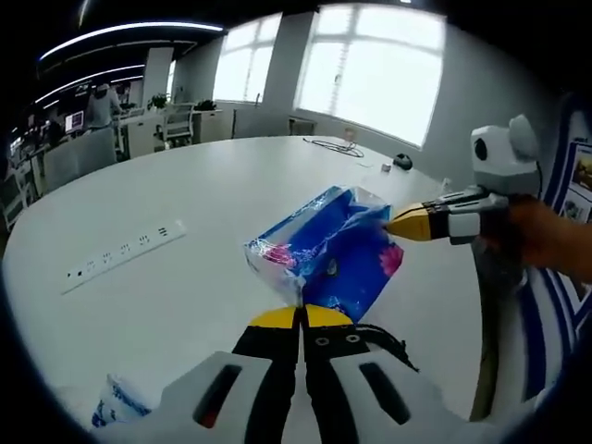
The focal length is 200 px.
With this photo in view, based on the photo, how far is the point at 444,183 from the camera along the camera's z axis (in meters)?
1.11

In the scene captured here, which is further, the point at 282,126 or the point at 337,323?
the point at 282,126

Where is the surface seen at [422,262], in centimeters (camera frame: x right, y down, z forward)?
(27.1, 9.4, 36.7)

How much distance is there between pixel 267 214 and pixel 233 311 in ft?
0.77

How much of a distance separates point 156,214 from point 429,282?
1.894 ft

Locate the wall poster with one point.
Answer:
(582, 176)

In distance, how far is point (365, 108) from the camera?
1.86 m

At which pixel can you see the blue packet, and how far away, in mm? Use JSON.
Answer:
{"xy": [326, 252], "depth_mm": 142}

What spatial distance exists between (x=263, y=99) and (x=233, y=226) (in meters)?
2.94

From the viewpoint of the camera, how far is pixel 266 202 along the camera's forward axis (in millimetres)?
450

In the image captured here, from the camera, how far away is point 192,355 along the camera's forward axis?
149 mm

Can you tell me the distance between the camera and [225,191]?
45.9 cm

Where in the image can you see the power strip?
(122, 252)

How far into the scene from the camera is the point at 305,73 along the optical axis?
207.3 centimetres

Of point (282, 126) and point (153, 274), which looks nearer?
point (153, 274)

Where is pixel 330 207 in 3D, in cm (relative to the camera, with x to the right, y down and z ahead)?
(2.8, -1.1, 18.0)

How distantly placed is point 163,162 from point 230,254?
1.767 ft

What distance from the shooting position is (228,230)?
339 mm

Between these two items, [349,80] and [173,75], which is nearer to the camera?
[349,80]

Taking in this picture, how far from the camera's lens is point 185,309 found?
194 millimetres
